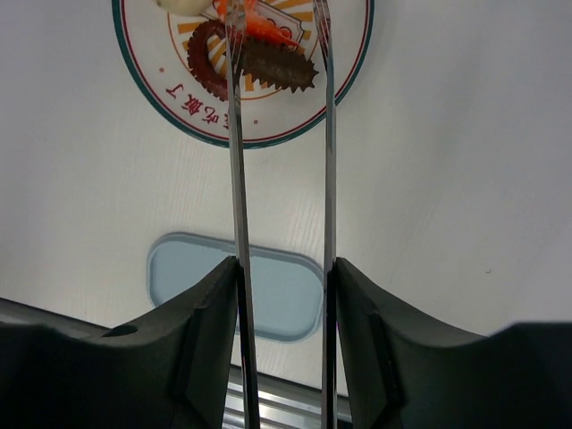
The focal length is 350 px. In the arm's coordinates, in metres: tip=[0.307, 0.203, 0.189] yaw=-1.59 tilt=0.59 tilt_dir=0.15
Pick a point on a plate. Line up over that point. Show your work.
Plate: at (154, 36)
Where the gripper would land: (310, 183)
Gap right in the picture ≈ -0.128 m
Gap up in the picture ≈ 0.125 m
Picture right, in the arm's axes = (cos(yaw), sin(yaw)) = (cos(-1.59), sin(-1.59)) = (-0.019, -1.000)
Picture up, in the arm's axes = (-sin(yaw), cos(yaw)) = (1.000, -0.019)
Move = gap right × picture right + gap up × picture up = -0.128 × (-0.019, -1.000) + 0.125 × (1.000, -0.019) = (0.127, 0.126) m
Goal = tip + move = (0.307, 0.203) + (0.127, 0.126) = (0.434, 0.329) m
Distance to move = √(0.127² + 0.126²) = 0.179 m
Lined up before the move (within 0.02 m)? 0.179 ≥ 0.02, so no
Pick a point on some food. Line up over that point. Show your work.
Food: at (273, 64)
Where the gripper would land: (310, 183)
Gap right in the picture ≈ -0.028 m
Gap up in the picture ≈ 0.097 m
Picture right, in the arm's axes = (cos(yaw), sin(yaw)) = (cos(-1.59), sin(-1.59)) = (-0.019, -1.000)
Picture up, in the arm's axes = (-sin(yaw), cos(yaw)) = (1.000, -0.019)
Move = gap right × picture right + gap up × picture up = -0.028 × (-0.019, -1.000) + 0.097 × (1.000, -0.019) = (0.098, 0.026) m
Goal = tip + move = (0.307, 0.203) + (0.098, 0.026) = (0.405, 0.229) m
Distance to move = √(0.098² + 0.026²) = 0.101 m
Lined up before the move (within 0.02 m)? 0.101 ≥ 0.02, so no
